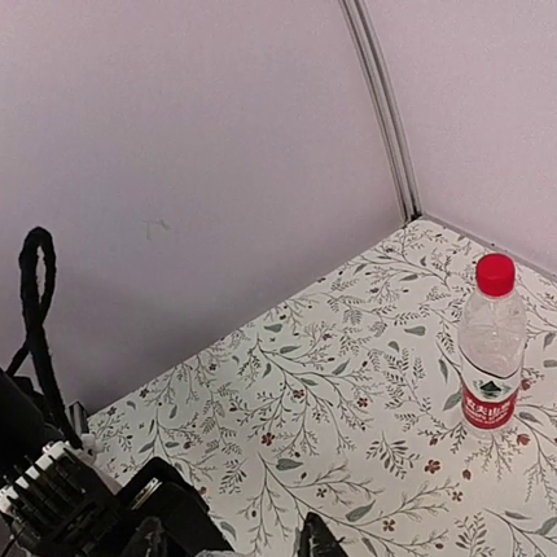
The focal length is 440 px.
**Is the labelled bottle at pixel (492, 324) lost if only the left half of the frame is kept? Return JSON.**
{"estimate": "yes"}

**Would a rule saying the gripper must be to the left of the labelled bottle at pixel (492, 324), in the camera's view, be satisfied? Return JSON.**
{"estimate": "yes"}

